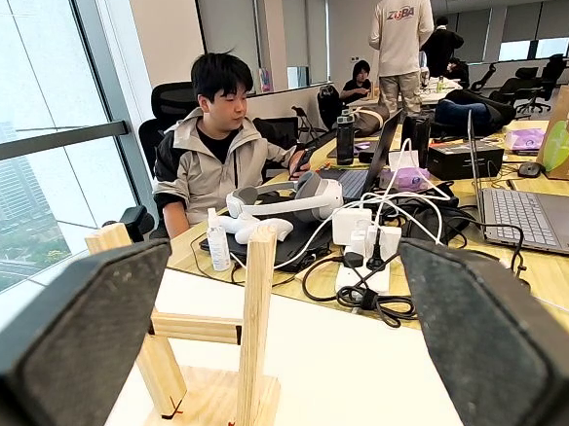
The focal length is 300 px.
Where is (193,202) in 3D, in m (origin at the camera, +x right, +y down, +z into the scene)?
(-0.342, -0.037, 1.111)

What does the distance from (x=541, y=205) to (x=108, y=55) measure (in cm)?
182.1

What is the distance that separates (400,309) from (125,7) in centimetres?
161.7

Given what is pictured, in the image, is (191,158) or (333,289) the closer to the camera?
(333,289)

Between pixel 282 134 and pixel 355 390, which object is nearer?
pixel 355 390

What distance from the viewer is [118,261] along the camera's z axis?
0.231 feet

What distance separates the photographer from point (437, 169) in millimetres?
1013

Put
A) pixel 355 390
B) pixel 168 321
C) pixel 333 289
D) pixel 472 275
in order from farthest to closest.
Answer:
1. pixel 333 289
2. pixel 355 390
3. pixel 168 321
4. pixel 472 275

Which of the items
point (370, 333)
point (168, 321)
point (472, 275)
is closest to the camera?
point (472, 275)

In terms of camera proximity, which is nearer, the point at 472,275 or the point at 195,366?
the point at 472,275

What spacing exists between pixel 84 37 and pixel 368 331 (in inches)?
74.23

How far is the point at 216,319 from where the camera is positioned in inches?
10.97

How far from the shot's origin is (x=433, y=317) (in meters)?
0.078

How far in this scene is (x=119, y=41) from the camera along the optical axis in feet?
4.618

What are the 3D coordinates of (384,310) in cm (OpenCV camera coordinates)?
(15.6, 15.4, 45.6)

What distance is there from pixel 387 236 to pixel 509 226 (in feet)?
1.044

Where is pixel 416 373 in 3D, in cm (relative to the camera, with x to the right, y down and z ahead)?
(16.6, 20.3, 36.4)

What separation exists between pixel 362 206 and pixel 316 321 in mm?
251

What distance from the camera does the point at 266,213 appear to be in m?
0.688

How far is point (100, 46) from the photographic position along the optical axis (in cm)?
147.6

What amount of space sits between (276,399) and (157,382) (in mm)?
137

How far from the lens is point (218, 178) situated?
3.625 feet

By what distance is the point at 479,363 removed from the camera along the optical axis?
0.200ft
